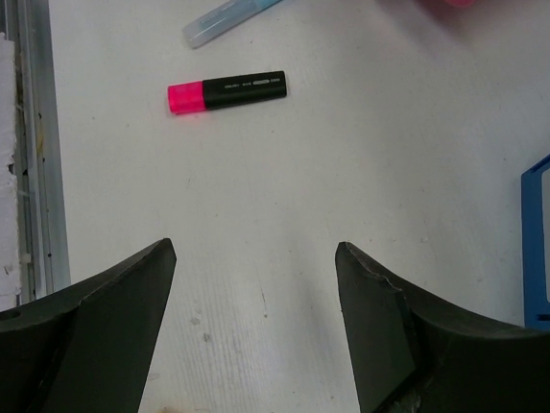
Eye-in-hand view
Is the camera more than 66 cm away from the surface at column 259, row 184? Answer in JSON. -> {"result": false}
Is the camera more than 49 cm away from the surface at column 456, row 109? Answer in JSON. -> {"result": false}
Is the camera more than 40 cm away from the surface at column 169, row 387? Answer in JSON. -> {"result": false}
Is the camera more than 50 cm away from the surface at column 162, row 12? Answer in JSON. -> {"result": false}
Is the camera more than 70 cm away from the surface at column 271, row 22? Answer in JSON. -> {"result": false}
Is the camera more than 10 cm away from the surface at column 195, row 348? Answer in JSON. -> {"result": true}
